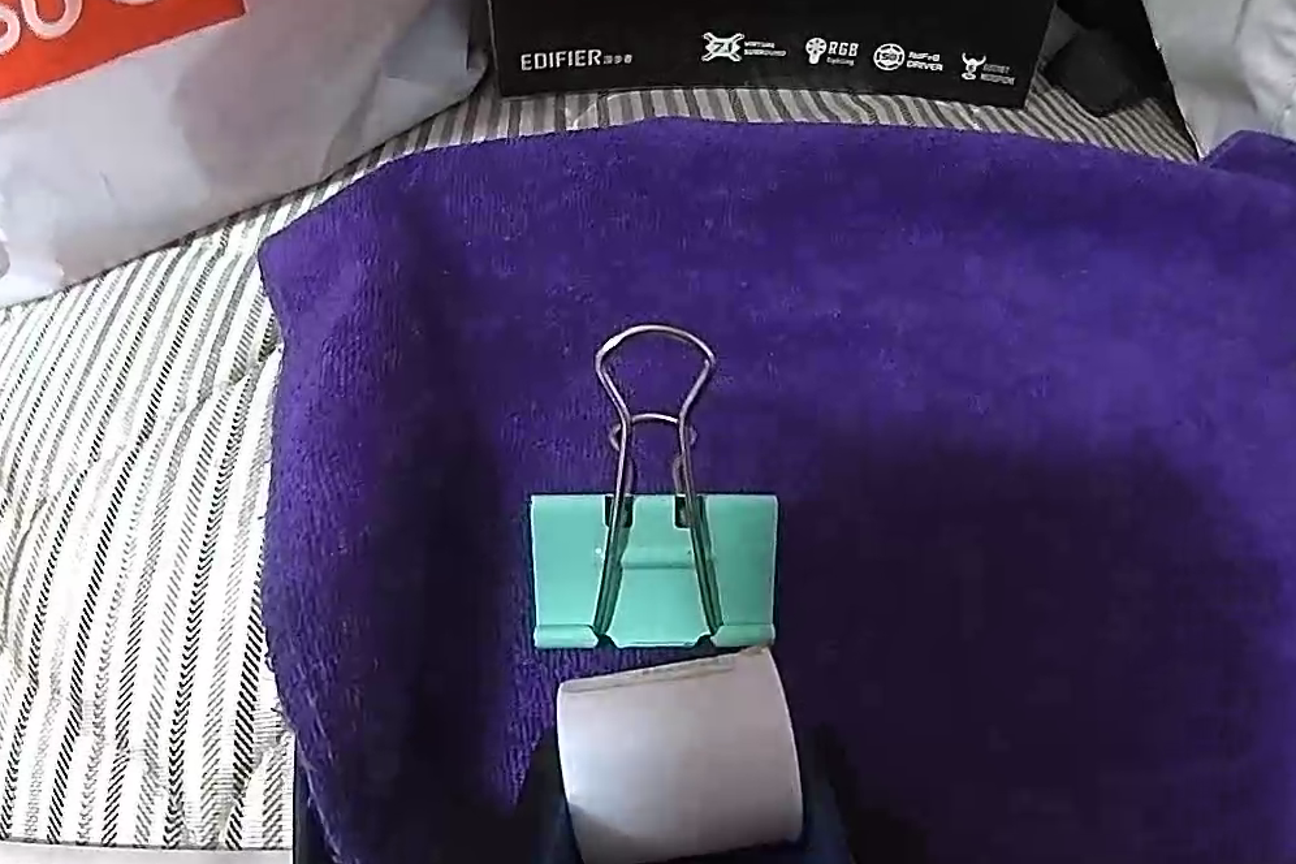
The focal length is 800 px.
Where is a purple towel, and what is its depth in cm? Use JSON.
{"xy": [1105, 608], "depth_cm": 14.6}
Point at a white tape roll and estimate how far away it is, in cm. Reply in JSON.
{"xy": [679, 760], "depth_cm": 10.3}
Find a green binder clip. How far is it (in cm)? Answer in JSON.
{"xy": [629, 566], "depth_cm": 13.2}
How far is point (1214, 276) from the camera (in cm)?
20.1
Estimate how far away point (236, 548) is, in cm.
15.5
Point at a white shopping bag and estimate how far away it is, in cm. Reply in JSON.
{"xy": [115, 73], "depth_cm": 13.8}
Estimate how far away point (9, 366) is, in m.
0.185
